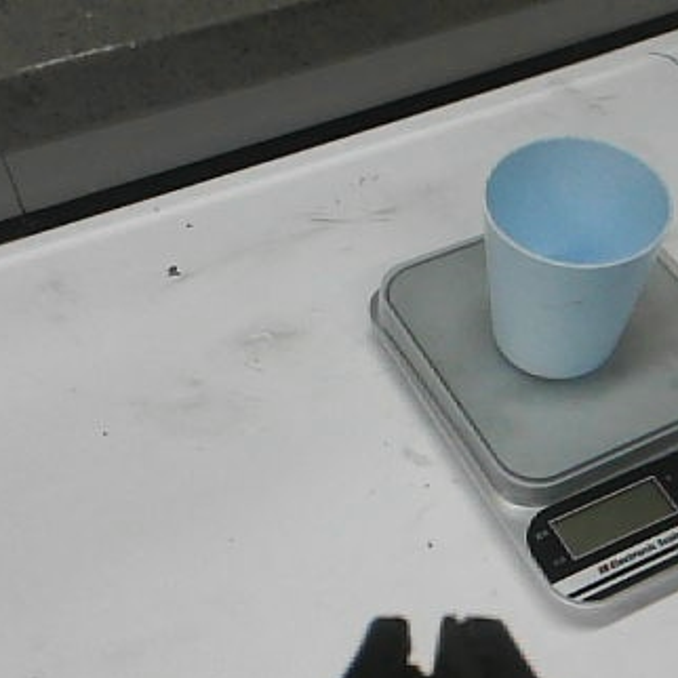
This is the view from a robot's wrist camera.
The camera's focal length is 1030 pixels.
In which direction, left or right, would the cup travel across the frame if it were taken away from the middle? right
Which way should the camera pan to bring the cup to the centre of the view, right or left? right
